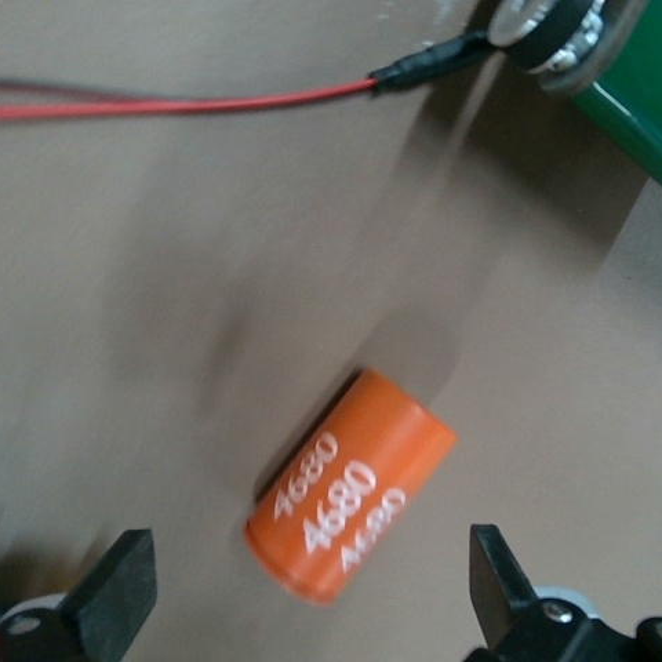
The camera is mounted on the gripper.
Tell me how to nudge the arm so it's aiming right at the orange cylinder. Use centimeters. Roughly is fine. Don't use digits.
right by one centimetre, then up by zero centimetres
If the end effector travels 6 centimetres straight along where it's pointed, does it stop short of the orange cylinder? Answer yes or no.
no
